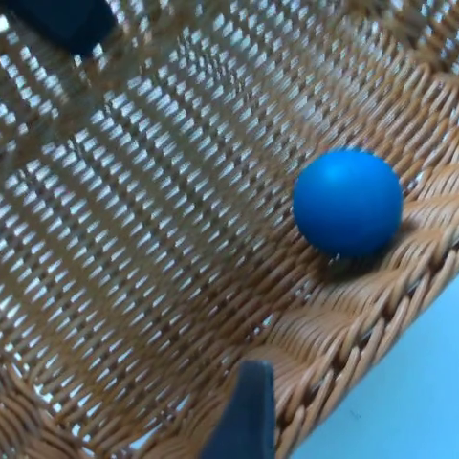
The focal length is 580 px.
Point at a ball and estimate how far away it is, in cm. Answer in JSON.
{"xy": [348, 201], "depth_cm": 23.3}
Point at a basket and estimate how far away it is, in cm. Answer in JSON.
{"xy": [123, 210], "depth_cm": 26.8}
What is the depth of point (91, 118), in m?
0.266
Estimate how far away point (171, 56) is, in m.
0.271
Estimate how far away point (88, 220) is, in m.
0.262
